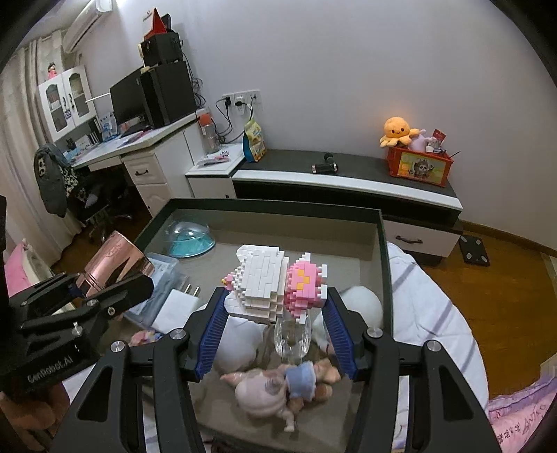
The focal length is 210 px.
pixel <278, 125> z distance from camera ... 1149 millimetres
pixel <185, 232> range from camera ... 266 millimetres
measured distance pixel <340, 80> to pixel <278, 125> ... 463 millimetres
estimated depth of pixel <201, 114> ... 1115 millimetres
depth reading for pixel <234, 397> ... 149 millimetres
